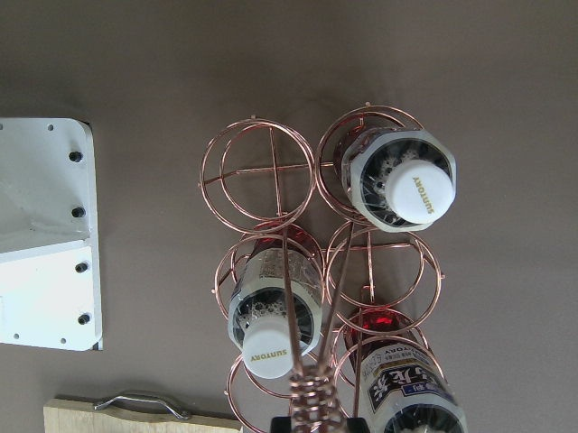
What's the z-distance of the spot at (93, 182) from the camera? Roughly is fine.
46 centimeters
For this image, determine the depth of the spot at (418, 71). Roughly is fine.
40 centimeters
Estimate the distance from the camera to the spot at (276, 110). Roughly is fine.
42 centimeters
How much distance lies between the spot at (418, 71) and the spot at (57, 216), point to point? Roughly is fine.
41 centimeters
Work out how far the spot at (18, 110) is from the camera's viewpoint. Roughly is fine.
46 centimeters
Does the gap between the lens and the spot at (57, 216) exceed 70 centimeters?
no
